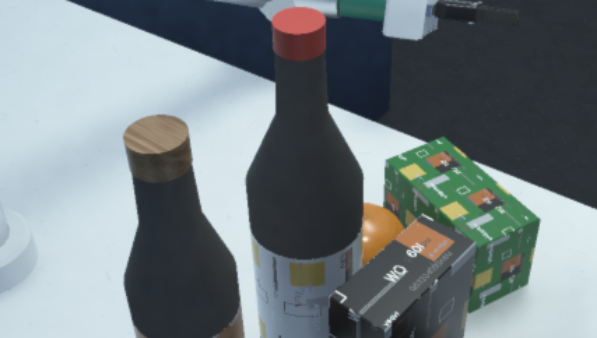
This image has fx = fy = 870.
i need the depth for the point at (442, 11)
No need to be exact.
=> 854 mm
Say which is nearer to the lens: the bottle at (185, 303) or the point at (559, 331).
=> The bottle at (185, 303)
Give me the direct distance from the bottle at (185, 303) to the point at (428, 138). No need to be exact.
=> 1657 mm
